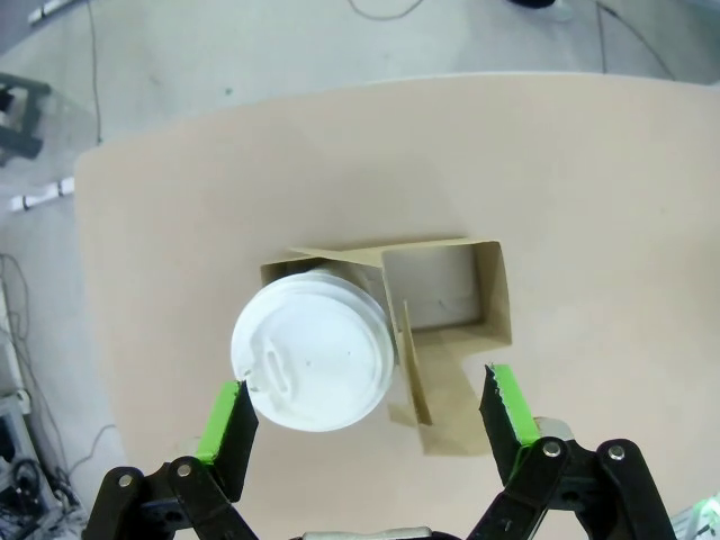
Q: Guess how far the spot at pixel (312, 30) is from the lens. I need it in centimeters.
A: 116.7 cm.
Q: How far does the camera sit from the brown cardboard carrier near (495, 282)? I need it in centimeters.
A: 35.7 cm.
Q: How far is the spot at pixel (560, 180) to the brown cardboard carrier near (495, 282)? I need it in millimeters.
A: 133 mm.
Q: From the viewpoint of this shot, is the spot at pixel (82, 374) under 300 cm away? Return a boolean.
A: True
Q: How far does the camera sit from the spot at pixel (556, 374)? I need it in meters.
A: 0.387 m.
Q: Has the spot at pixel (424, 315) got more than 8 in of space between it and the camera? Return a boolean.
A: True
